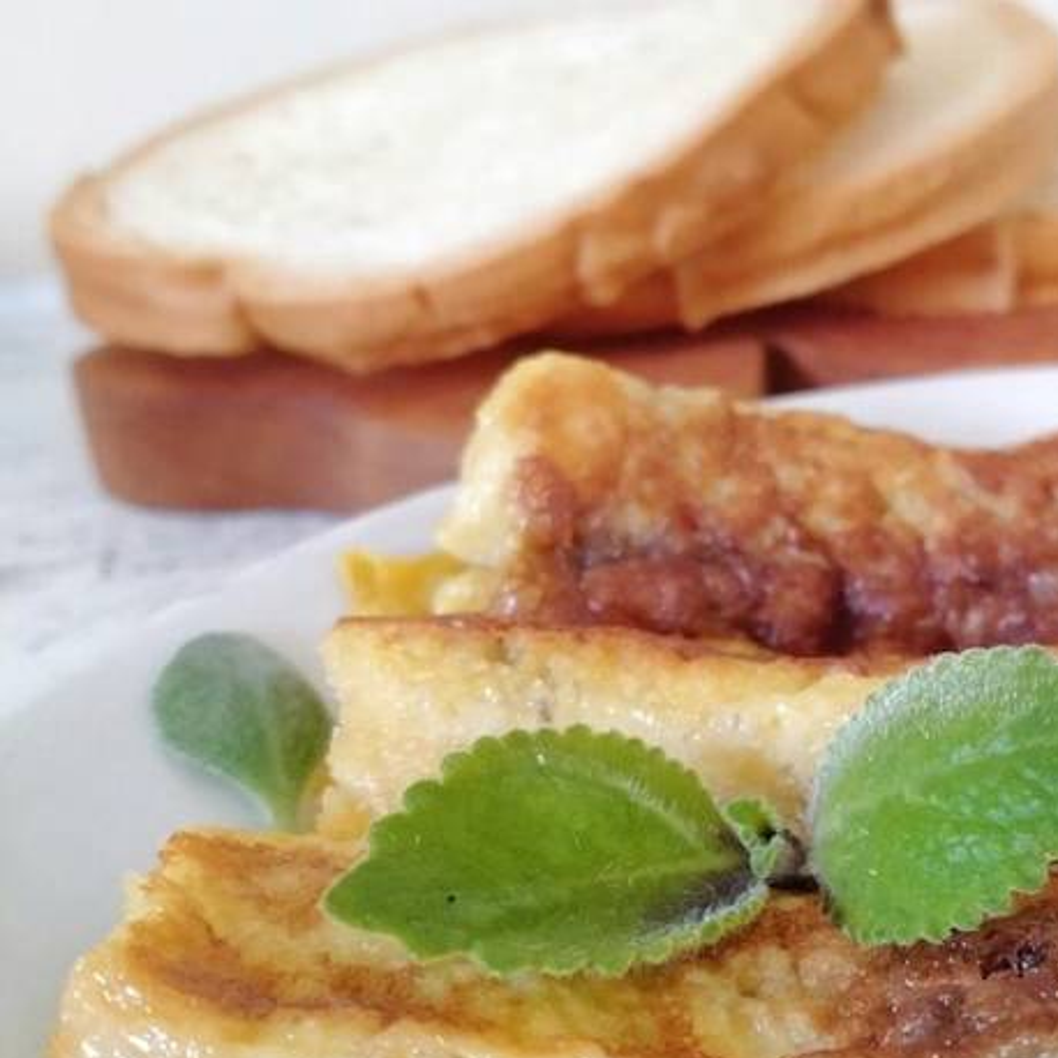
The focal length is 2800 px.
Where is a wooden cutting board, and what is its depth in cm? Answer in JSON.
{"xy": [742, 356], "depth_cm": 43.9}
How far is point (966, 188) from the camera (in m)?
0.457
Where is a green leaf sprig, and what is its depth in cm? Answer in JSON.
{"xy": [712, 869], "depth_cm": 25.7}
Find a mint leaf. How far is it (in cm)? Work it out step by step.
Position in the image: (557, 858)
Edge pixels: (326, 895), (765, 853)
Size in the image = √((765 − 326)² + (895 − 853)²) = 441 px
Physical size ≈ 3.9 cm
Depth = focal length × physical size / size in the image = 2800 × 3.9 / 441 = 24.8 cm
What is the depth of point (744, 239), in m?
0.451
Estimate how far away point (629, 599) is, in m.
0.306
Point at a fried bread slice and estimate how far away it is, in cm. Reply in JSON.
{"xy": [793, 719], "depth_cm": 27.3}
